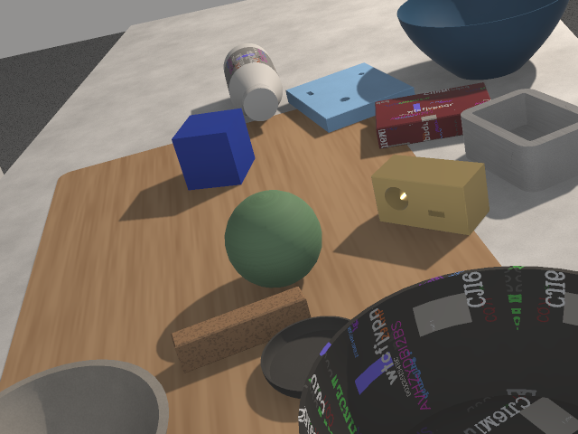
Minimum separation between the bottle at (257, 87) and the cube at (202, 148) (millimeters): 49 mm
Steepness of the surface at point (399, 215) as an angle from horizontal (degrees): 90 deg
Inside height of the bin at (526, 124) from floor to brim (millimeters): 24 mm
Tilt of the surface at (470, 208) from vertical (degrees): 1 deg
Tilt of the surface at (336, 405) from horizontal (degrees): 80 deg
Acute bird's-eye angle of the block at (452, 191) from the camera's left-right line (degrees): 36 deg
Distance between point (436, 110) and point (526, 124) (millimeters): 67 mm
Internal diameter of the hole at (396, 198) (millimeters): 17 mm
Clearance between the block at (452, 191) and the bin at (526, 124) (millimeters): 30 mm
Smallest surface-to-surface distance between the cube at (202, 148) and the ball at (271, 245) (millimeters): 115 mm
